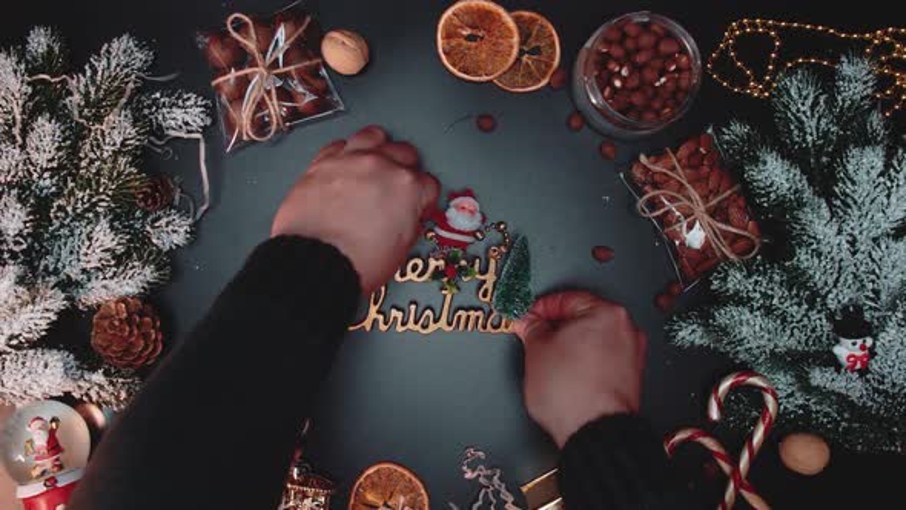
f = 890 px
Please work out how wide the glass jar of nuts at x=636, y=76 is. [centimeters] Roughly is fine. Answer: around 9 centimeters
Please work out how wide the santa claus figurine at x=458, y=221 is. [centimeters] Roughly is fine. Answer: around 4 centimeters
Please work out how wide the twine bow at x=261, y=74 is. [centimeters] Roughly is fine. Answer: around 8 centimeters
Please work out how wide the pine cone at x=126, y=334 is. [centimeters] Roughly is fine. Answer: around 6 centimeters
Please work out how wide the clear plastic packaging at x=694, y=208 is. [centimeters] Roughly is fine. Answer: around 7 centimeters
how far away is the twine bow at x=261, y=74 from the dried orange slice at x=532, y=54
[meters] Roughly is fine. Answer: around 0.21 meters
